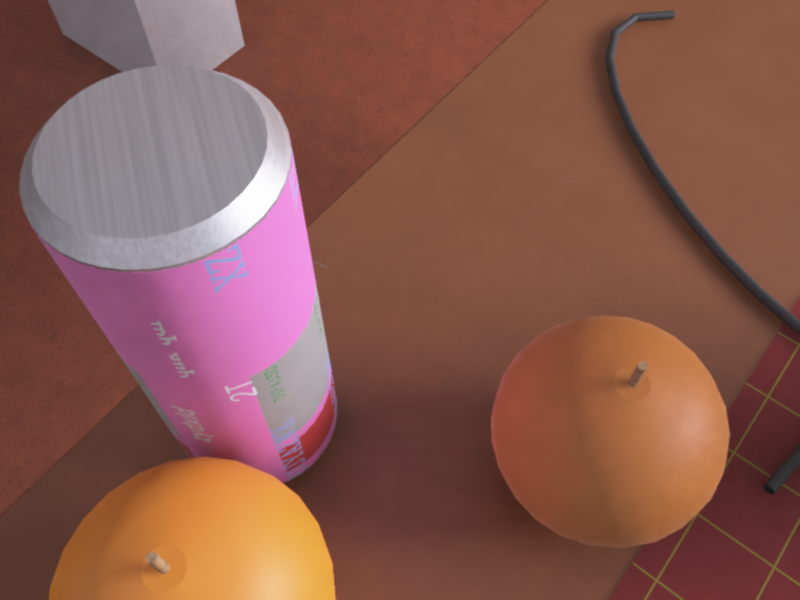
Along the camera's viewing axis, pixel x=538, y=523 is 24 cm out.
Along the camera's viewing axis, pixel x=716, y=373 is 27 cm out.
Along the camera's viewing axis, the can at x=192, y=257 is 14 cm out.
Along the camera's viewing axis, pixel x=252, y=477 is 20 cm out.
